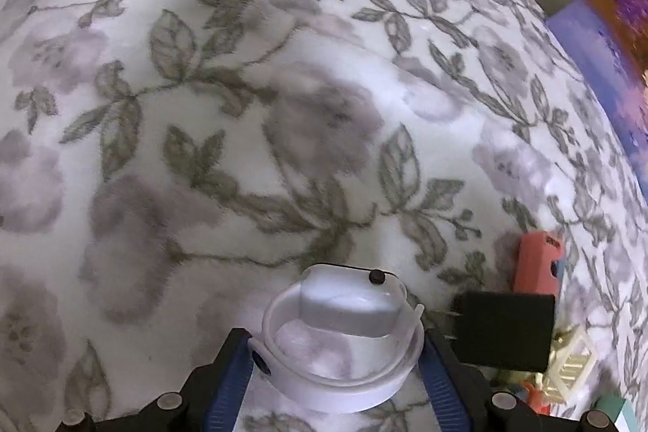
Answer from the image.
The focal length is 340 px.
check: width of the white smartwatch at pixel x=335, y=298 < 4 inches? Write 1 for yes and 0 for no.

1

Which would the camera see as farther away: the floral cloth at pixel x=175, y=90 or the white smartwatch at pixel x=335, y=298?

The floral cloth.

